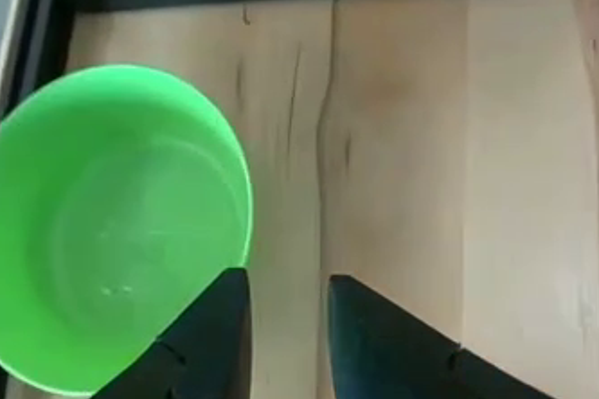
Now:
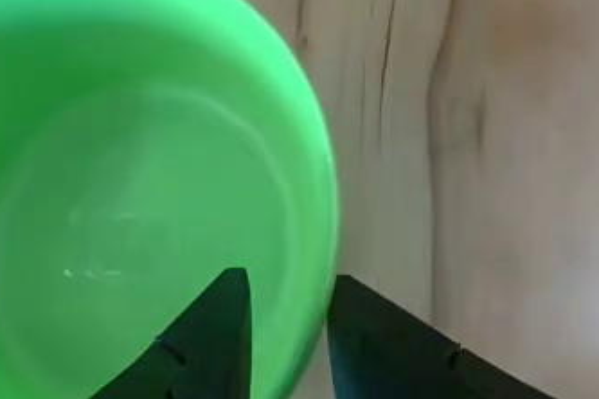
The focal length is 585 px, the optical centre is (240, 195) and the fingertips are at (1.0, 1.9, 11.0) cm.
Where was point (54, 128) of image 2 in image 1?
[86, 167]
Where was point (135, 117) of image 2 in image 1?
[137, 157]
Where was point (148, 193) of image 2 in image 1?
[152, 212]
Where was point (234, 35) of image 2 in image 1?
[200, 111]
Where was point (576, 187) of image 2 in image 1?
[404, 189]
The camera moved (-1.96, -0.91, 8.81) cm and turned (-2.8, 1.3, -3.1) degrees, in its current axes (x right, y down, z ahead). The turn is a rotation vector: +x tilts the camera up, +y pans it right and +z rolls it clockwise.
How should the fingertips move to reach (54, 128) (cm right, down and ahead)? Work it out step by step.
Match in image 1: (86, 167)
Lens distortion: small
Corrected for the turn = (86, 167) rotated by (2.8, -1.3, 3.1) degrees = (74, 129)
Disparity in x = 74 - 54 = 20 px
Pixels from centre = 74 - 240 = -166 px
Depth = (focal length * move right - pixels from centre * move ahead) / disparity = (585 * (-1.96) - (-166) * 8.81) / 20 = (-1146.6 - (-1462.46)) / 20 = 315.86 / 20 = 15.8 cm
Right of the camera = (x - centre x) * depth / focal length = (54 - 240) * 15.8 / 585 = -5.0 cm
Down from the camera = (y - centre y) * depth / focal length = (128 - 195) * 15.8 / 585 = -1.8 cm
From the fingertips = (right, down, depth) - fingertips = (-5.0, -1.8, 15.8) - (1.0, 1.9, 11.0) = (-6.0, -3.7, 4.8) cm
Between the fingers? no
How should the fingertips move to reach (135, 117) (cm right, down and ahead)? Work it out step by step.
Match in image 1: (137, 157)
Lens distortion: small
Corrected for the turn = (137, 157) rotated by (2.8, -1.3, 3.1) degrees = (126, 122)
Disparity in x = 126 - 135 = -9 px, too small to triangulate
Depth ≈ 15.7 cm
Right of the camera = (x - centre x) * depth / focal length = (135 - 240) * 15.7 / 585 = -2.8 cm
Down from the camera = (y - centre y) * depth / focal length = (117 - 195) * 15.7 / 585 = -2.1 cm
From the fingertips = (right, down, depth) - fingertips = (-2.8, -2.1, 15.7) - (1.0, 1.9, 11.0) = (-3.8, -4.0, 4.7) cm
Between the fingers? no
